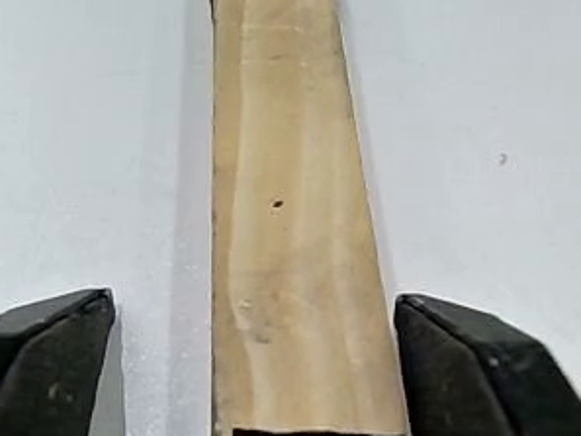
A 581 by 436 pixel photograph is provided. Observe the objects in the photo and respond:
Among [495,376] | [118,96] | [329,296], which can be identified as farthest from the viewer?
[118,96]

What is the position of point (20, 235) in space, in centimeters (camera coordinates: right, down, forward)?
(-5.0, 0.3, 10.9)

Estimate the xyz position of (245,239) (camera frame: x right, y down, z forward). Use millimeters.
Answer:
(-7, 4, 94)

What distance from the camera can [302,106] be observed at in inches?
4.35

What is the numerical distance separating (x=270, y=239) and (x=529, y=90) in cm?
7.4

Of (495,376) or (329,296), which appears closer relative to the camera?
(495,376)

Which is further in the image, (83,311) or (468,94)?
(468,94)

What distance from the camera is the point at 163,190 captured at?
11.8cm

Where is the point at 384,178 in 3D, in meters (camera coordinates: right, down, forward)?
(0.019, -0.008, 0.122)

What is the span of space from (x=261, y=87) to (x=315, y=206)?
0.027 metres

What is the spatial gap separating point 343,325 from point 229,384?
19 millimetres

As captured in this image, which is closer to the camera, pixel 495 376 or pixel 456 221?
pixel 495 376

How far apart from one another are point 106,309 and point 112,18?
0.073m

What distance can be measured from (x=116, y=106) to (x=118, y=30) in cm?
2.1

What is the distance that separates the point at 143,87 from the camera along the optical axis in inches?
5.12

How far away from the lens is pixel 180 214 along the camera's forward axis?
116mm

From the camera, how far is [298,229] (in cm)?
9.6

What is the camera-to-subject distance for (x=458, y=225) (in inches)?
4.60

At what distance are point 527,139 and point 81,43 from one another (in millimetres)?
98

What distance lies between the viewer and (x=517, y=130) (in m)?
0.129

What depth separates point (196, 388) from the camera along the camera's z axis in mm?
98

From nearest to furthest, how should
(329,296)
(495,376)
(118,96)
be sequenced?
(495,376) → (329,296) → (118,96)

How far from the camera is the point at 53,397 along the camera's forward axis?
2.92 inches
